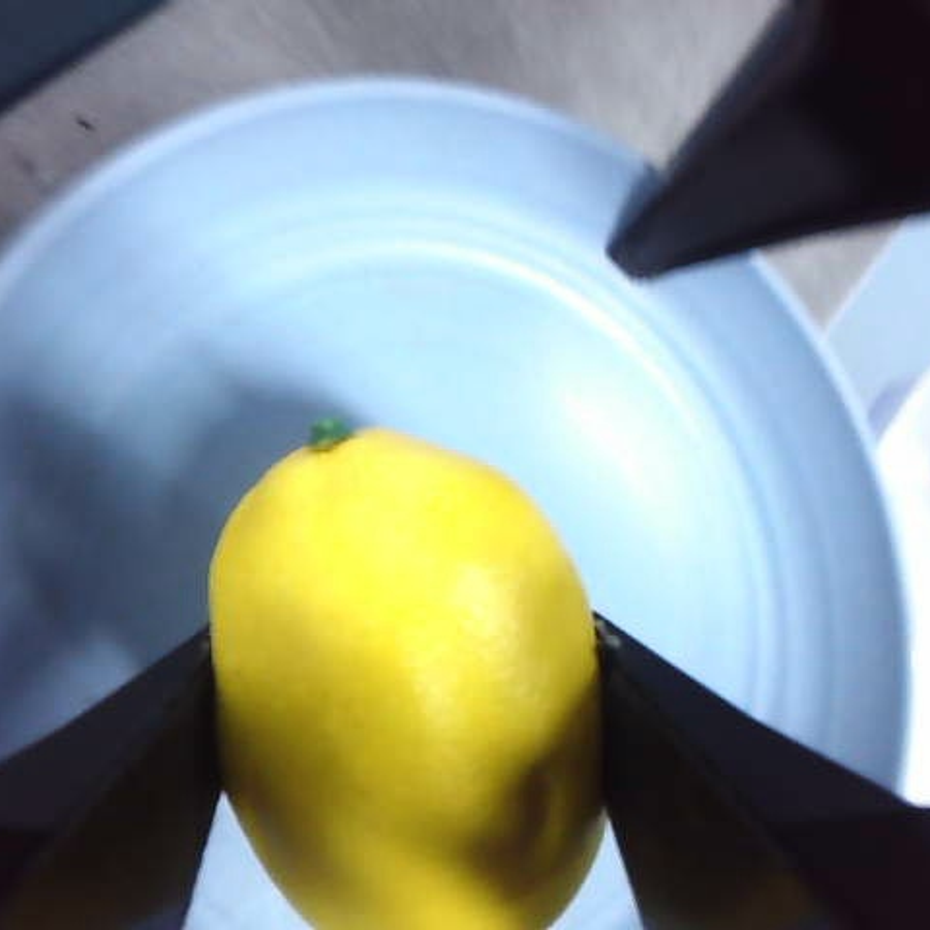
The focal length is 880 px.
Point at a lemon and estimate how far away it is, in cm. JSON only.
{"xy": [402, 628], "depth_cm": 9.8}
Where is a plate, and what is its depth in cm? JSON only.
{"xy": [359, 250], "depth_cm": 20.1}
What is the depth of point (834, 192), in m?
0.134
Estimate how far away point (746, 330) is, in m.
0.212
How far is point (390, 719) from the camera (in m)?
0.097
